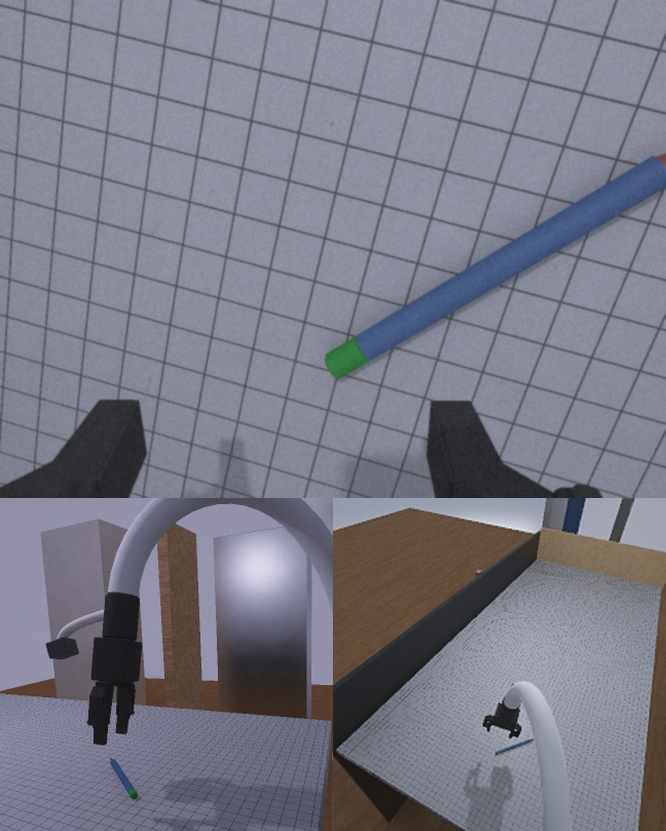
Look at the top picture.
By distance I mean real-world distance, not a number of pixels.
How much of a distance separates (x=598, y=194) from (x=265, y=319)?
119 millimetres

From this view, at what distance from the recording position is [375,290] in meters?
0.205

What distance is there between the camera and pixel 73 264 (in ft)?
0.721

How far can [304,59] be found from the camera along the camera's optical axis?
18.6 cm

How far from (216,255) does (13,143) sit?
0.271ft

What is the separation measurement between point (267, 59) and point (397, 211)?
0.065 metres

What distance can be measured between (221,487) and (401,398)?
8.6cm

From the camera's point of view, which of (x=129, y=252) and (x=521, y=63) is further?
(x=129, y=252)

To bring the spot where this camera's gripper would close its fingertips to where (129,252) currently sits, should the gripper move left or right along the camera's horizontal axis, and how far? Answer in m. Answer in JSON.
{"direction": "left", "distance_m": 0.064}

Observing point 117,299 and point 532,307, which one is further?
point 117,299

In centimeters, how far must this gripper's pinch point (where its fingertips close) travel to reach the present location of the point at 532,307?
10.7

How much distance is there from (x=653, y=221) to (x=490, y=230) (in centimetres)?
5.0

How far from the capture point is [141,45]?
19.2 centimetres

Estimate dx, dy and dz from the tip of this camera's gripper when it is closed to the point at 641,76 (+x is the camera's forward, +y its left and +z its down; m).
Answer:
(0.047, -0.101, -0.090)

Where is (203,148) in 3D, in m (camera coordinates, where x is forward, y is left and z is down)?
(0.199, 0.044, -0.034)

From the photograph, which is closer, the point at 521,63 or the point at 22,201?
the point at 521,63

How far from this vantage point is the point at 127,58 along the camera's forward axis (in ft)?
0.637

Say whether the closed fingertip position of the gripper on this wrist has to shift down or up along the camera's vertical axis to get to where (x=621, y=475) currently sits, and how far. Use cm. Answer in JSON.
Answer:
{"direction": "down", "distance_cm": 4.3}

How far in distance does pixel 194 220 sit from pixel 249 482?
0.109m

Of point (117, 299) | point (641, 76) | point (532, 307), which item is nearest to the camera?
point (641, 76)

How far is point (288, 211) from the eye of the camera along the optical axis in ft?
0.660

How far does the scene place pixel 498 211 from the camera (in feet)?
0.625

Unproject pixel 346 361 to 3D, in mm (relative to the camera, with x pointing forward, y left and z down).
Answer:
(203, -5, 39)

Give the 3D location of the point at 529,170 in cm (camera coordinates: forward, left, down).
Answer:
(18.5, -6.2, -2.5)

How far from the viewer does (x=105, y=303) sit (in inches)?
8.77

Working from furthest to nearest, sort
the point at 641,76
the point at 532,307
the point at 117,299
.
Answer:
the point at 117,299 > the point at 532,307 > the point at 641,76

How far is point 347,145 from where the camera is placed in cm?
19.2
